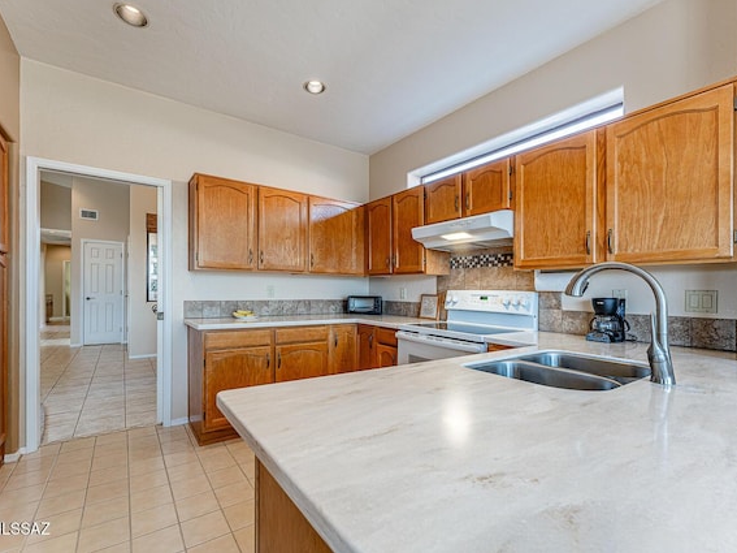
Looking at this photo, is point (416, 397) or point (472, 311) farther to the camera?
point (472, 311)

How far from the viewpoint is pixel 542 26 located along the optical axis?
2.20 metres

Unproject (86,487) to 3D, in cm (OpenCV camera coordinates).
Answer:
(-162, 121, 198)

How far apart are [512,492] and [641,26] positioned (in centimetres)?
272

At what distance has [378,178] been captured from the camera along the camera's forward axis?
4.15 m

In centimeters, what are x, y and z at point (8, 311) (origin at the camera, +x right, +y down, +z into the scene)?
(-237, 23, 225)

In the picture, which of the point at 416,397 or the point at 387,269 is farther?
the point at 387,269

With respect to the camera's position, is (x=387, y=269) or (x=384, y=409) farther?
(x=387, y=269)

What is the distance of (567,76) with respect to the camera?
2.46 metres

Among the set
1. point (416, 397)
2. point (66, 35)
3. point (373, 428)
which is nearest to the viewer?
point (373, 428)

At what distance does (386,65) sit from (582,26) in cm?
120

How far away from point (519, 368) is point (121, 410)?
3434 mm

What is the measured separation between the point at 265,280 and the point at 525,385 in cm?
283

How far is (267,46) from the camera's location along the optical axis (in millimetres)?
2337

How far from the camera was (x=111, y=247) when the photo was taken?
6.65 metres

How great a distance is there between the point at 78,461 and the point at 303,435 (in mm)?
2541

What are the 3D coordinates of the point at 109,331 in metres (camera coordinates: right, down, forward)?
(-4.89, 1.03, 6.54)

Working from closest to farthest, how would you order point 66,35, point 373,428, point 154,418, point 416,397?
point 373,428
point 416,397
point 66,35
point 154,418

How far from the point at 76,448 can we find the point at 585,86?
4223mm

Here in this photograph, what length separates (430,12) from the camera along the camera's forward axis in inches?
81.4

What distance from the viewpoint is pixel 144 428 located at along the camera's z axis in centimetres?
282

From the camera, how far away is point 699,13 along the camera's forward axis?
1.94m

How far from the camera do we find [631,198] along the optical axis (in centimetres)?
189
